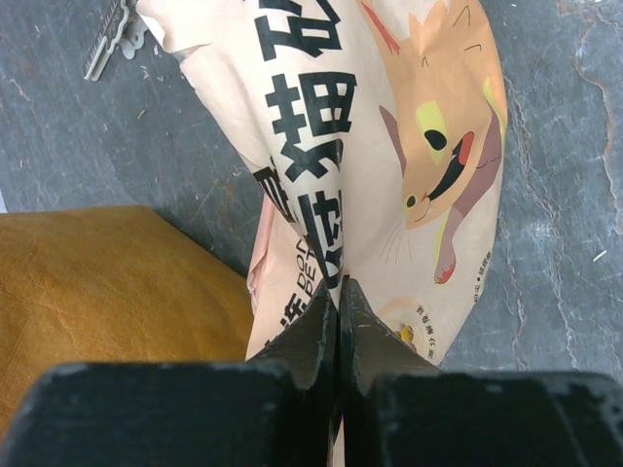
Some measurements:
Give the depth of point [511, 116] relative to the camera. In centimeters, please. It's roughly 23.6 cm from the lens.
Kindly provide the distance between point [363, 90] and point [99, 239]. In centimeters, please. It's about 20.9 cm.
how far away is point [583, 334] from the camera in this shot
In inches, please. 9.6 in, roughly.
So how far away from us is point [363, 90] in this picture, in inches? Close to 4.6 in.
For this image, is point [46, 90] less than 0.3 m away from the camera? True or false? False
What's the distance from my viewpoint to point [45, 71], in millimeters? Depth: 468 mm.
